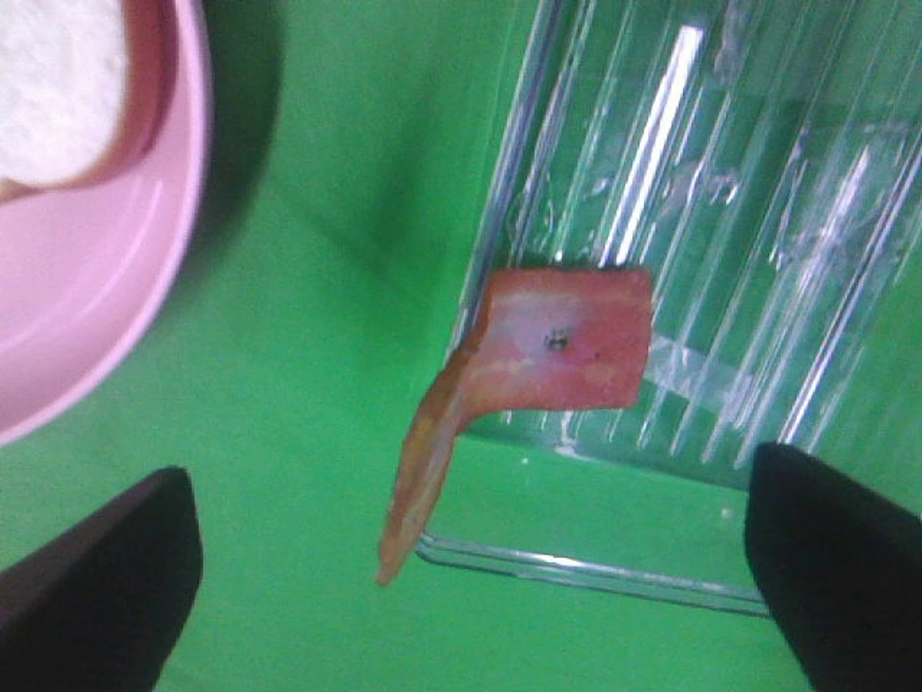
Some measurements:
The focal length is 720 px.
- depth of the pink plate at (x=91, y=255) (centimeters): 18.9
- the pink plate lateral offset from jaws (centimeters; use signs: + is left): 9.5
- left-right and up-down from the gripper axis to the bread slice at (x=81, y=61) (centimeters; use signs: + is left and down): (8.1, -6.8)
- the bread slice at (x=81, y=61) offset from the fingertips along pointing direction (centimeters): 6.7
